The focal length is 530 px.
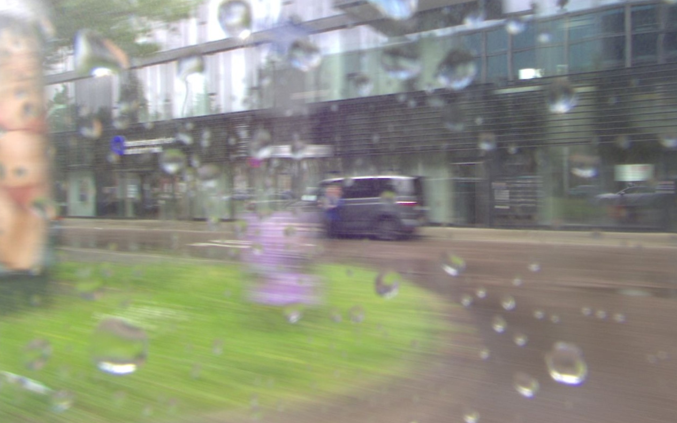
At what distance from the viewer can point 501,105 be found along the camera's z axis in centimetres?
1819

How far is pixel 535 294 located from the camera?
313 inches

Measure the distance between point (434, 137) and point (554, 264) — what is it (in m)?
10.4

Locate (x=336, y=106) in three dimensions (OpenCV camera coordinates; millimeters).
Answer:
(-54, -4238, 21924)

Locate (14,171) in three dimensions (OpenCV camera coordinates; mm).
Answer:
(-4076, -482, 6686)

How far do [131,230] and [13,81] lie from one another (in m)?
15.4

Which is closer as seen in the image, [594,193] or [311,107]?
[311,107]

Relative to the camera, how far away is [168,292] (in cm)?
733

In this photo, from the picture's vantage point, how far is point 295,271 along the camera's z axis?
503 cm

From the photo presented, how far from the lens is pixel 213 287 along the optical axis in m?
7.01

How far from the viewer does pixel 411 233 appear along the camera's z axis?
55.7ft

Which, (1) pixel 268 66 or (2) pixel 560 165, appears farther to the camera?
(2) pixel 560 165

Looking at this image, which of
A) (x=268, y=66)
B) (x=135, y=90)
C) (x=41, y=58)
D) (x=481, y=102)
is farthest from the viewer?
(x=135, y=90)

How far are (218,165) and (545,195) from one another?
612 inches

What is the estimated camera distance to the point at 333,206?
53.2ft

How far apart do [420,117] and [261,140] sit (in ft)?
26.5

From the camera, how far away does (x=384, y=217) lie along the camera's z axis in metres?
15.8

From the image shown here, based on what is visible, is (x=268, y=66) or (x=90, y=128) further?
(x=90, y=128)

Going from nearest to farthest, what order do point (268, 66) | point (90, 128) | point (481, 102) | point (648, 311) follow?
point (268, 66)
point (648, 311)
point (481, 102)
point (90, 128)

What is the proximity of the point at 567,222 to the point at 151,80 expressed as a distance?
21.9 metres

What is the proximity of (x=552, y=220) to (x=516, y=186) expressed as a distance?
2.21m

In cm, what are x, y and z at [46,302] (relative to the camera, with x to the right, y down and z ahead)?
(-385, 115, 706)

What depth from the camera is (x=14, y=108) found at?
21.8 feet
